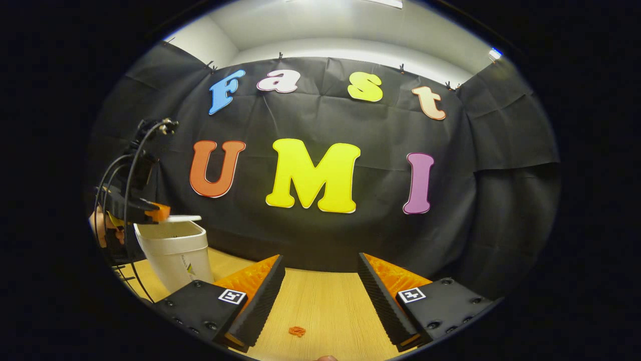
the camera and the spot at column 249, row 129 less than 0.3 meters apart?
Answer:
no
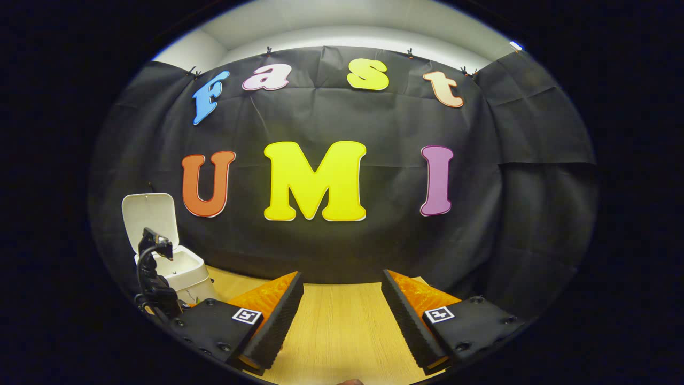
the camera and the spot at column 336, row 208 less than 0.9 meters apart?
Answer:
yes
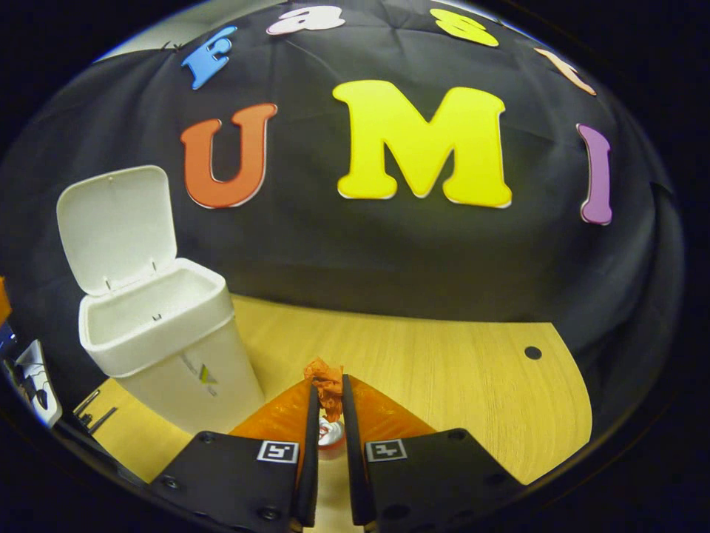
the camera and the worktop at column 447, row 370 less than 0.3 meters apart?
Answer:
no
